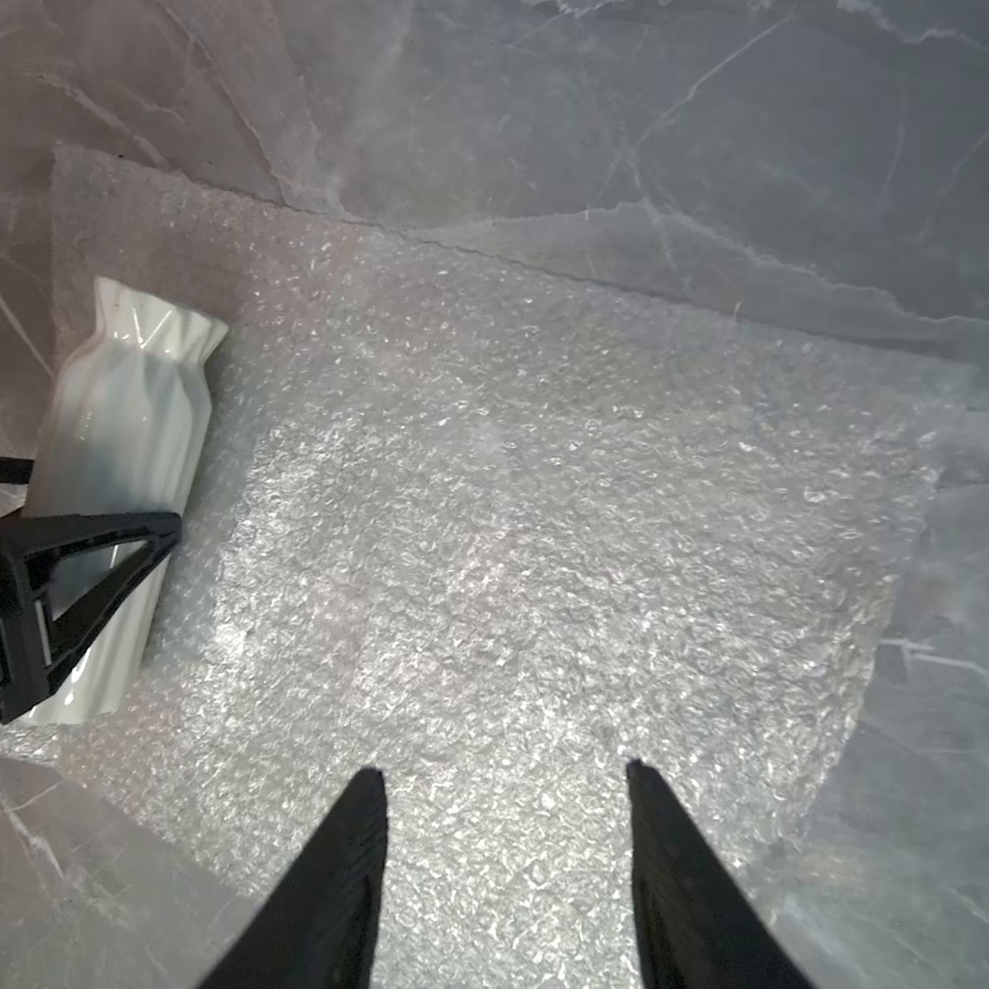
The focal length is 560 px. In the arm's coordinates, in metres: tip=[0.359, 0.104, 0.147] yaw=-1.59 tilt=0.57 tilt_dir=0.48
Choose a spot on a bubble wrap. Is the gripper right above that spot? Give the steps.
Bubble wrap: pixel (546, 513)
Where the gripper would land: (607, 628)
Offset right in the image ≈ -0.025 m
Offset up in the image ≈ 0.044 m
Image right, in the arm's axes = (cos(yaw), sin(yaw)) = (cos(-1.59), sin(-1.59)) = (-0.019, -1.000)
Image up, in the arm's axes = (-sin(yaw), cos(yaw)) = (1.000, -0.019)
Move = offset right × image right + offset up × image up = -0.025 × (-0.019, -1.000) + 0.044 × (1.000, -0.019) = (0.044, 0.024) m
Target = tip + move = (0.359, 0.104) + (0.044, 0.024) = (0.403, 0.128) m
Distance to move = √(0.044² + 0.024²) = 0.050 m
Lined up (within 0.02 m)? 0.050 ≥ 0.02, so no
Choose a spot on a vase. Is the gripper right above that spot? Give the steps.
Vase: pixel (127, 427)
Where the gripper would land: (607, 628)
Offset right in the image ≈ -0.204 m
Offset up in the image ≈ 0.077 m
Image right, in the arm's axes = (cos(yaw), sin(yaw)) = (cos(-1.59), sin(-1.59)) = (-0.019, -1.000)
Image up, in the arm's axes = (-sin(yaw), cos(yaw)) = (1.000, -0.019)
Move = offset right × image right + offset up × image up = -0.204 × (-0.019, -1.000) + 0.077 × (1.000, -0.019) = (0.081, 0.203) m
Target = tip + move = (0.359, 0.104) + (0.081, 0.203) = (0.440, 0.307) m
Distance to move = √(0.081² + 0.203²) = 0.219 m
Lined up (within 0.02 m)? 0.219 ≥ 0.02, so no
